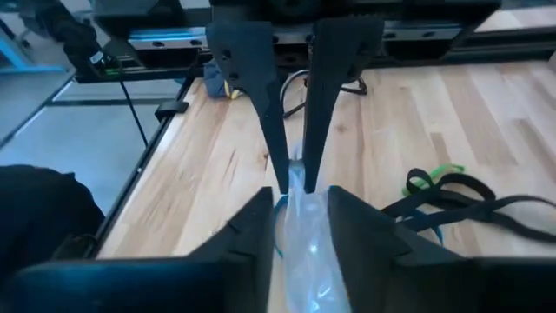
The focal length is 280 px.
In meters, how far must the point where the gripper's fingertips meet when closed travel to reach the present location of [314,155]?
0.030

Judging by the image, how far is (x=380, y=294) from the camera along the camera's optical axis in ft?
0.218

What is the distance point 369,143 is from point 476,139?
0.134 m

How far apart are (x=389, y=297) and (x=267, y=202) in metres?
0.042

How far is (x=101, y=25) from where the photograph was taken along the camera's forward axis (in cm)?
14.0

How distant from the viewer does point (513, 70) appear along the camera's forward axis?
0.440m

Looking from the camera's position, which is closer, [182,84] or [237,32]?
[237,32]

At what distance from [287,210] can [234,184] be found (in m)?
0.082

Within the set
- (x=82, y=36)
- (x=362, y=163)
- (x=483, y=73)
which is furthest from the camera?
(x=82, y=36)

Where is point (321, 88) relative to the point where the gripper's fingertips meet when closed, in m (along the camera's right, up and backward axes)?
(0.009, 0.048, -0.016)

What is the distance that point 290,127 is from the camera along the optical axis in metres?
0.427

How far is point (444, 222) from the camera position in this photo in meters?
0.278

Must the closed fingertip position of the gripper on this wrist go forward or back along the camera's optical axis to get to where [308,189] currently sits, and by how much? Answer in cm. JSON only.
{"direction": "forward", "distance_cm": 2.7}

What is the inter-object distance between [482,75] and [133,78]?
649mm

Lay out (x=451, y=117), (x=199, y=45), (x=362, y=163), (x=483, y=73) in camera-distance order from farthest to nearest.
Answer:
(x=483, y=73)
(x=451, y=117)
(x=362, y=163)
(x=199, y=45)

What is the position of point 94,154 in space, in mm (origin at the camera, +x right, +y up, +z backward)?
(-1054, 6, -1619)

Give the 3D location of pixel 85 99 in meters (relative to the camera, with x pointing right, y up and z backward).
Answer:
(-1.396, 0.406, -2.043)

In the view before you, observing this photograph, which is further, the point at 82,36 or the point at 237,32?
the point at 82,36

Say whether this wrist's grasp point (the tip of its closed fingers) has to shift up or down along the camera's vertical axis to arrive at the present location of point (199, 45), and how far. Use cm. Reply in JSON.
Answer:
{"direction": "up", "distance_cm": 7.7}

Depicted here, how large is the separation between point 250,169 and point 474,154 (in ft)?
0.933

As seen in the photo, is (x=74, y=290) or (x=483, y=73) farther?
(x=483, y=73)

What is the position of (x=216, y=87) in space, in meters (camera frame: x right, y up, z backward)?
(-0.105, 0.118, -0.492)

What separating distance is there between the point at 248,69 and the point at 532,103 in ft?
1.500

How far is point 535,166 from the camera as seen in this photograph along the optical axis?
325 millimetres

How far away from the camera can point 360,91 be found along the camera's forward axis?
45.1cm

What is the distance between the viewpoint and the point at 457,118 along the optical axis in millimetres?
392

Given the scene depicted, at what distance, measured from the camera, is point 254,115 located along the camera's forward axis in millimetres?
457
